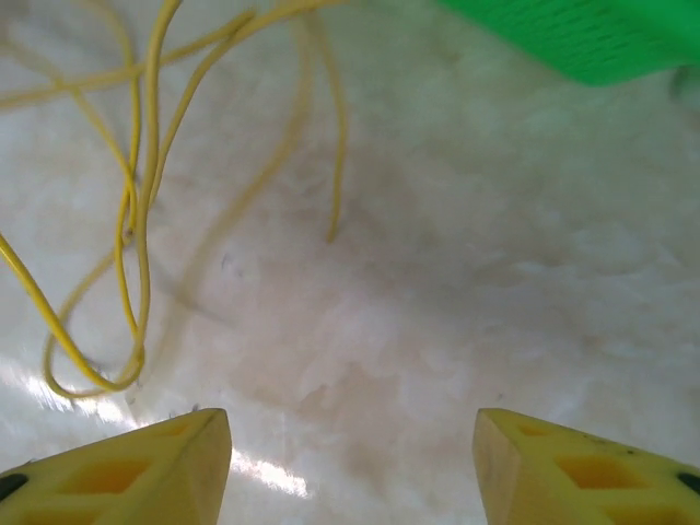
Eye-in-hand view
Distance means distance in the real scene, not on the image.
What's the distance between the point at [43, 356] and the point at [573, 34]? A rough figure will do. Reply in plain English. Around 27 cm, point to point.
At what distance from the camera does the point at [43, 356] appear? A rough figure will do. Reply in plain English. Close to 19 cm.
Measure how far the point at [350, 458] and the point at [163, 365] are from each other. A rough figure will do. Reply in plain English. Looks like 10 cm.
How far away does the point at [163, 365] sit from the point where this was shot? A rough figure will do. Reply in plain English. Somewhere near 20 cm.
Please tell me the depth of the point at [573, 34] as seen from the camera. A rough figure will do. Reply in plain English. It's roughly 18 cm from the lens.
